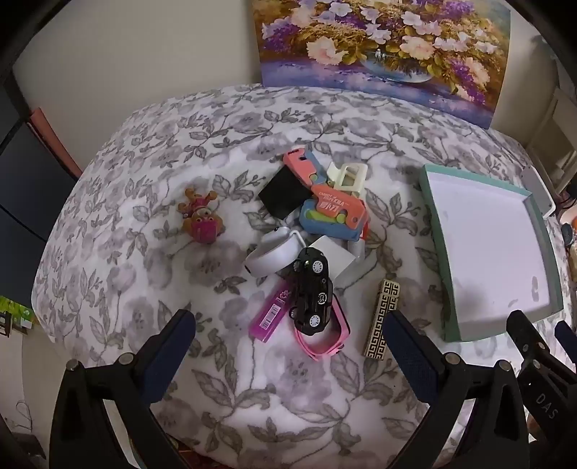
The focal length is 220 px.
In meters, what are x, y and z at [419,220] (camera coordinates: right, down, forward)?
(0.169, -0.035, 0.246)

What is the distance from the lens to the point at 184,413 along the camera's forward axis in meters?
0.175

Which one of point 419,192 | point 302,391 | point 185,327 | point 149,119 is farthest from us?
point 149,119

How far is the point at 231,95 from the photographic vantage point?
429 millimetres

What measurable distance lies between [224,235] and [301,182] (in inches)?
4.42

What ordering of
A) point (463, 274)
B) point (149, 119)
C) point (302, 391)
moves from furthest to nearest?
point (149, 119)
point (463, 274)
point (302, 391)

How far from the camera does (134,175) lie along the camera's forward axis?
347 millimetres

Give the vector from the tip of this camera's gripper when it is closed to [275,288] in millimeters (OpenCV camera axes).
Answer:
(-12, 7, 99)

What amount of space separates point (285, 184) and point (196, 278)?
0.149 metres

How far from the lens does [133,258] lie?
264 millimetres

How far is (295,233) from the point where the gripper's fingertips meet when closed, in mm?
97

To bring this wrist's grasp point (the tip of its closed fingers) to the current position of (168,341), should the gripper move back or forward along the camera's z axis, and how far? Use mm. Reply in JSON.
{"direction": "back", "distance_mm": 54}

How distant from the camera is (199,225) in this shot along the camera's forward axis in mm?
233

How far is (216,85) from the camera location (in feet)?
1.537

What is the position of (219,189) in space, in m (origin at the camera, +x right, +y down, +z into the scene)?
(-0.097, -0.083, 0.296)

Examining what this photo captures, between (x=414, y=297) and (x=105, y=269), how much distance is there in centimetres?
43.1

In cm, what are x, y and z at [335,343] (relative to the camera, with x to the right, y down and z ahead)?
(4.4, 8.8, 18.9)

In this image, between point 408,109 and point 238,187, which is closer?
point 238,187

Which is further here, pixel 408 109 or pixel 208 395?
pixel 408 109

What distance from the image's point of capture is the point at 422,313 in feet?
0.657

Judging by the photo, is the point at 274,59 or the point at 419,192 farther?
the point at 274,59

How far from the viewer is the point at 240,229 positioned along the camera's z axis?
0.265m

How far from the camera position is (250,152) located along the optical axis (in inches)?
12.56

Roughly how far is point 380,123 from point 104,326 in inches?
21.47

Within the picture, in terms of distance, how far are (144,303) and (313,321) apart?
0.214 meters

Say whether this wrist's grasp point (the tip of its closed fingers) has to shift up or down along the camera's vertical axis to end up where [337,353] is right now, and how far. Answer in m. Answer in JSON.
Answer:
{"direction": "down", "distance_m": 0.068}

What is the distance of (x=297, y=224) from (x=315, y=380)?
0.568ft
